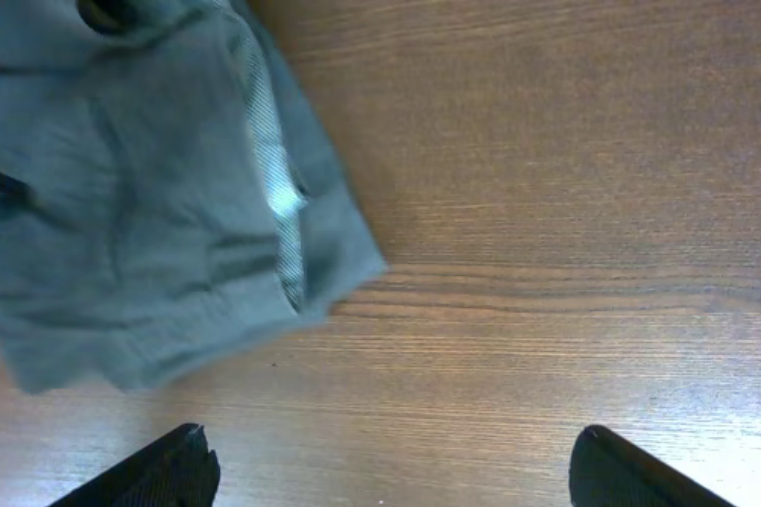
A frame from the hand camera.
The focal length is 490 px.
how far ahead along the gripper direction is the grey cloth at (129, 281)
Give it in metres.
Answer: Only counting the approach direction, the grey cloth at (129, 281) is forward of the fingertip plane by 0.26 m.
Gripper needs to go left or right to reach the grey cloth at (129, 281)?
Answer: To reach the grey cloth at (129, 281), the hand has to go left.
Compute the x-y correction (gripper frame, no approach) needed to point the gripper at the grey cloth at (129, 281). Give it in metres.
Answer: To center the grey cloth at (129, 281) on the tool axis, the gripper moves 0.20 m left and 0.09 m down.
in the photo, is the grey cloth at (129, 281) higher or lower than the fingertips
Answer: The grey cloth at (129, 281) is higher in the photo.
